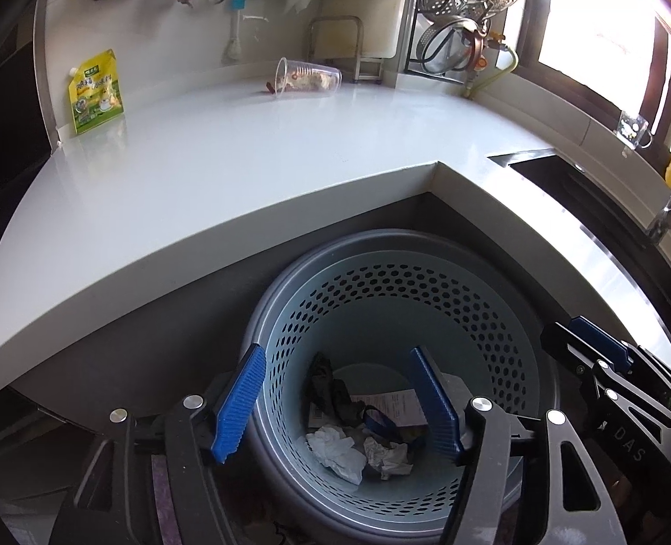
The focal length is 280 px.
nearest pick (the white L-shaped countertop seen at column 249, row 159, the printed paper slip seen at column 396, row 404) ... The white L-shaped countertop
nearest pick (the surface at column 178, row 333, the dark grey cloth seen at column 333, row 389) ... The surface at column 178, row 333
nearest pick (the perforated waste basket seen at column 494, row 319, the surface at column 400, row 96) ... The perforated waste basket seen at column 494, row 319
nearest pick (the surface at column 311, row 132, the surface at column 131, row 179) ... The surface at column 131, row 179
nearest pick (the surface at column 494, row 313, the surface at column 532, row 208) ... The surface at column 532, row 208
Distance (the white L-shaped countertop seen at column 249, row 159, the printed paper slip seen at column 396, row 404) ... 35.8 centimeters
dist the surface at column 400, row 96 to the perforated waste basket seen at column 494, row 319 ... 44.9 centimeters
